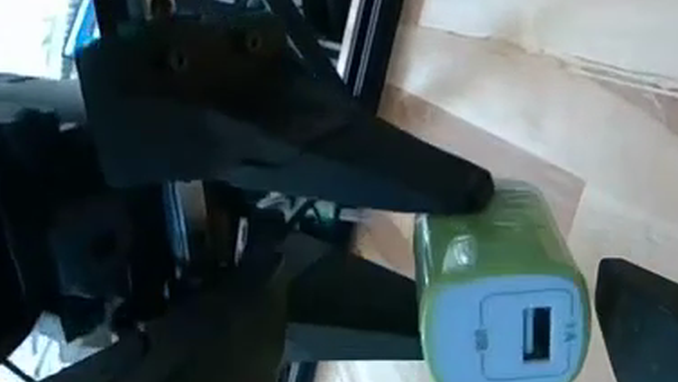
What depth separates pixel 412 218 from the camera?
0.43 m

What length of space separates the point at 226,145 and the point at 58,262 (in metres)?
0.06

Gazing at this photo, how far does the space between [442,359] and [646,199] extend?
0.492 ft

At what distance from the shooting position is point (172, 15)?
0.14 metres

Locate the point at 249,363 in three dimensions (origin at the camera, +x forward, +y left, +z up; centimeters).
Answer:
(7.9, 1.2, -2.3)

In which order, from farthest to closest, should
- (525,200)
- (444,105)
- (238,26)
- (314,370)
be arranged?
(314,370), (444,105), (238,26), (525,200)

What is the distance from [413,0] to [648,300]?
0.45 meters

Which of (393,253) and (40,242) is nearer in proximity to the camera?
(40,242)

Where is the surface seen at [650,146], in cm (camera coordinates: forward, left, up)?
(21.3, -12.0, 1.7)

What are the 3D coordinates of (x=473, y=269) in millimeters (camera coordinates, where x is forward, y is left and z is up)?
(101, -24, -14)

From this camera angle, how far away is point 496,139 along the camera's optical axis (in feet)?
1.07

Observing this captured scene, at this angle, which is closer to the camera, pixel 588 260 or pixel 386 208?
pixel 386 208

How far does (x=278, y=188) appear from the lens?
124 mm

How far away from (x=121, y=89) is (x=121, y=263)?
0.06 meters

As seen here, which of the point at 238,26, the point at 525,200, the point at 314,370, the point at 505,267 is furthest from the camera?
the point at 314,370

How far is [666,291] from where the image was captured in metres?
0.08

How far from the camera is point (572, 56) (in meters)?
0.27

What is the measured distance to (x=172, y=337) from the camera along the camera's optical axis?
7.4 centimetres

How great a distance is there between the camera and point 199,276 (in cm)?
16.8

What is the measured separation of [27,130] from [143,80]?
3.8 centimetres

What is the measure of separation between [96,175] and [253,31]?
5.3 centimetres

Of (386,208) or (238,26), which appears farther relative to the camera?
(238,26)

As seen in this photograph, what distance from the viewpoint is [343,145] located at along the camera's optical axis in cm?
12.2
